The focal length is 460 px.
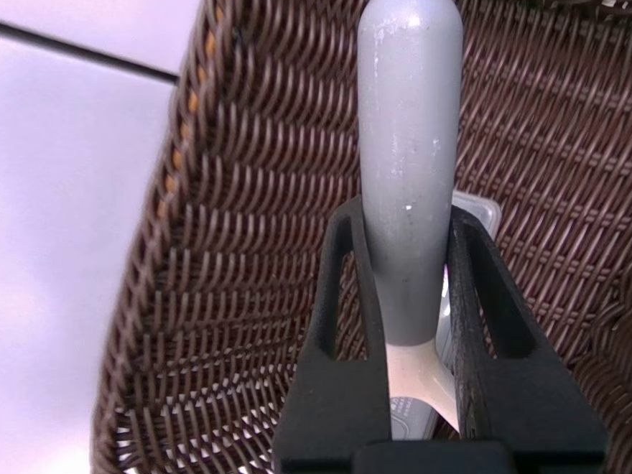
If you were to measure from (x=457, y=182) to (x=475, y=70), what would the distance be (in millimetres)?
52

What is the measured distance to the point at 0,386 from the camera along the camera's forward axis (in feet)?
0.620

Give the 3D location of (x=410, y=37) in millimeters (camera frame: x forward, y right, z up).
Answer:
(89, 19, 39)

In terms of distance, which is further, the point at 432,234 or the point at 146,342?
the point at 146,342

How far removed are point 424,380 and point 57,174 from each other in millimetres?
135

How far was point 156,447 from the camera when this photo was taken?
21.9 cm

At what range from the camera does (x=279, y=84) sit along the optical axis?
0.184m

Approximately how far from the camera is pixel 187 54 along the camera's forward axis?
0.166 m

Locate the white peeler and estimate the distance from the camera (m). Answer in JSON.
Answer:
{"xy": [409, 116], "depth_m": 0.096}

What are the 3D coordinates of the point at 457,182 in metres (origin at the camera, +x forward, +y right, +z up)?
(0.211, 0.067, 0.026)

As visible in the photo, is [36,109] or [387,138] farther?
[36,109]

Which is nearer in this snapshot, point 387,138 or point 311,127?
point 387,138

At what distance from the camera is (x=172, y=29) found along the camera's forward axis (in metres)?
0.164

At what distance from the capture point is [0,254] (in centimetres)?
16.5

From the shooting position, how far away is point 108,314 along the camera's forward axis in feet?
0.660

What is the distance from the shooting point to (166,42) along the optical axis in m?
0.164

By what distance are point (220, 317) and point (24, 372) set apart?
75mm

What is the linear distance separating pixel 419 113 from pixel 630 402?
0.390 ft
